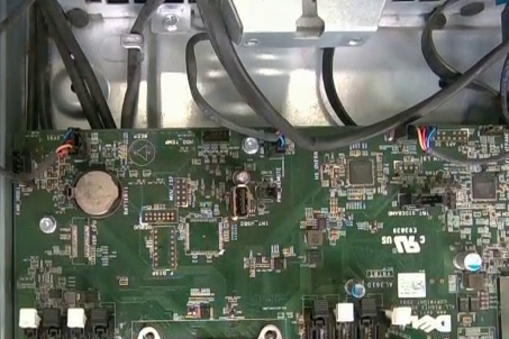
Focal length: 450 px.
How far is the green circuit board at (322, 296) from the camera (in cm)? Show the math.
True size ≈ 22.5 cm
Edge pixels: (14, 291), (497, 299)
Size in the image = √((497 - 14)² + (299 - 291)²) = 483 px
Distance = focal length · true size / size in the image = 450 · 22.5 / 483 = 21.0 cm
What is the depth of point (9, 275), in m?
0.20
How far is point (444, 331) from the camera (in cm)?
20.5
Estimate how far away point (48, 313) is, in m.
0.19
